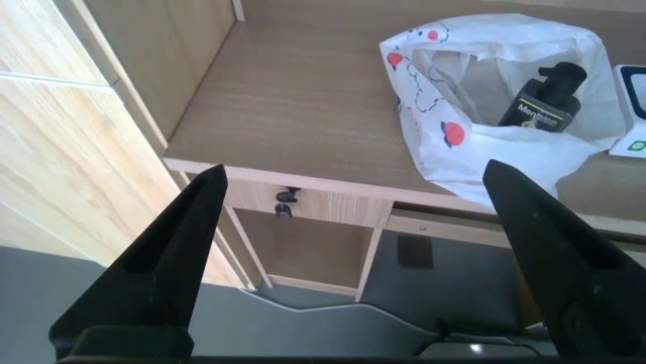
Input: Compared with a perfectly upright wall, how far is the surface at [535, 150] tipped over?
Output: about 25°
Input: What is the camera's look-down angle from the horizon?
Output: about 56°
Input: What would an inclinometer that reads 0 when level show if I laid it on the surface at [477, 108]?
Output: about 4°
